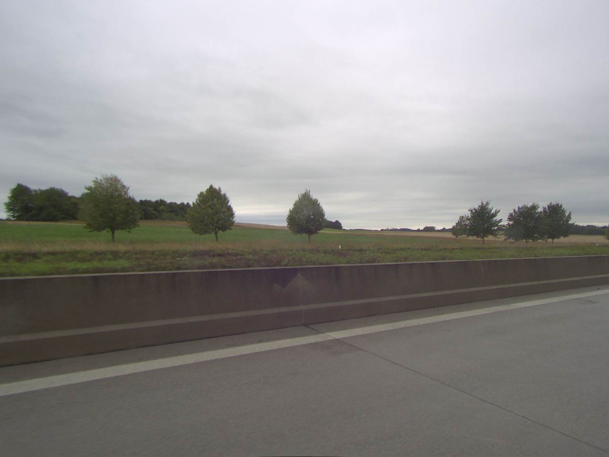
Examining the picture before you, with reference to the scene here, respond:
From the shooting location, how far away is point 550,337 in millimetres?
5584

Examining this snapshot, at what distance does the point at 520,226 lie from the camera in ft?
227

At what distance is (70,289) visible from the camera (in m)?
4.43

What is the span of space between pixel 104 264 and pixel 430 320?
521cm

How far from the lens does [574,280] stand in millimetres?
11143

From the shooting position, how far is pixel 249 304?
5.60m

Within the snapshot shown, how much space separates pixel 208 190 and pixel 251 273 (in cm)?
3392

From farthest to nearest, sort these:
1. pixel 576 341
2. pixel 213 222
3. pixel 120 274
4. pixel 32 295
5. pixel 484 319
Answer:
pixel 213 222
pixel 484 319
pixel 576 341
pixel 120 274
pixel 32 295

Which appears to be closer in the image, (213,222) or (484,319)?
(484,319)

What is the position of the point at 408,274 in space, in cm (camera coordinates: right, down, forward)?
(209, 89, 748)

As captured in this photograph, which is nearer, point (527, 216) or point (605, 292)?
point (605, 292)

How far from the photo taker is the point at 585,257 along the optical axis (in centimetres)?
1188

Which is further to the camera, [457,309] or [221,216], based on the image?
[221,216]

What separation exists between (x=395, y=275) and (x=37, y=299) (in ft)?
18.6

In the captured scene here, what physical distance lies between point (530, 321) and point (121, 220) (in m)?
34.6

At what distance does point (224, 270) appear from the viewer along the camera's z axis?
5.48 metres

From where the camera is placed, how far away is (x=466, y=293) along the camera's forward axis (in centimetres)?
837

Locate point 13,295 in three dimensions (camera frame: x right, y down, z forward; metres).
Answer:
(-3.22, 0.71, 4.14)

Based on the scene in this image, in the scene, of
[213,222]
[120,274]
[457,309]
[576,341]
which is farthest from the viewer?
[213,222]

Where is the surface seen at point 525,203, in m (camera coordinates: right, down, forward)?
(42.00, -4.57, 71.57)

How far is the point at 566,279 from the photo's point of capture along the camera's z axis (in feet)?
35.5

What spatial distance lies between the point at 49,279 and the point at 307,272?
3.55 m

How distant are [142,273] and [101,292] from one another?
517mm
